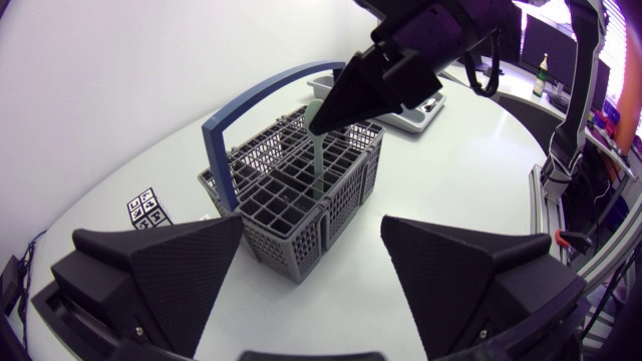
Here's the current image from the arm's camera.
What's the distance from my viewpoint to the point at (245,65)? 0.710 meters
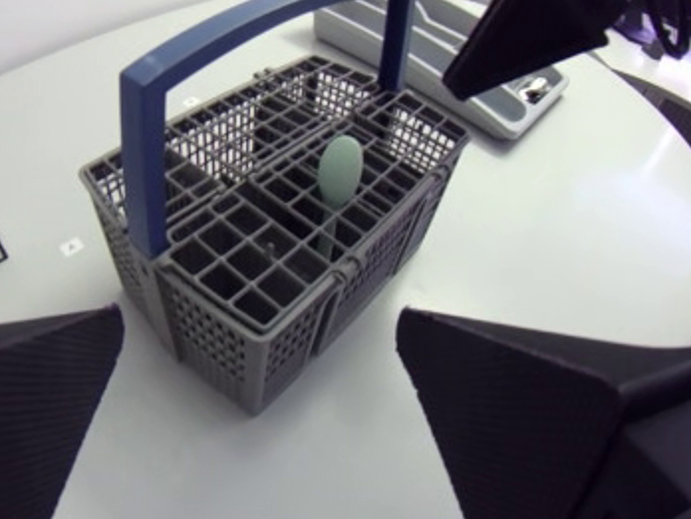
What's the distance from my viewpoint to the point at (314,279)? 0.217 meters
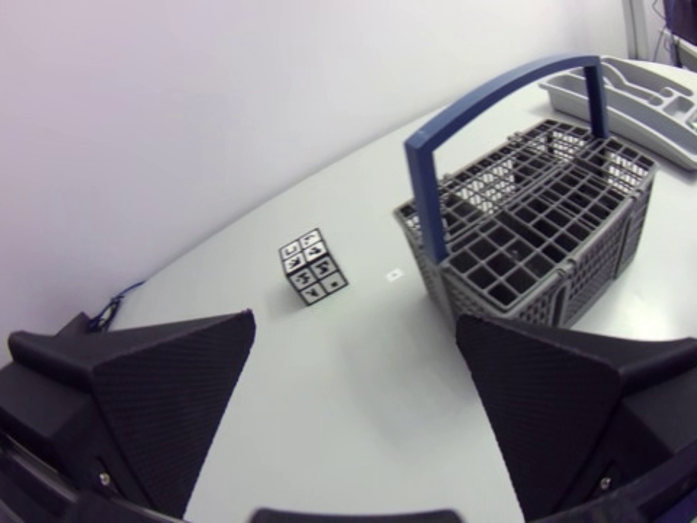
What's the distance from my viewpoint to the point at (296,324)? 0.406 meters
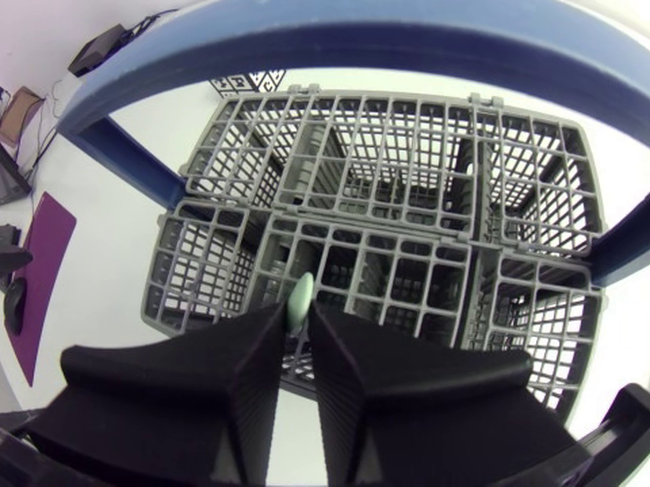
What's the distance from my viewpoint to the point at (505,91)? 0.253 meters
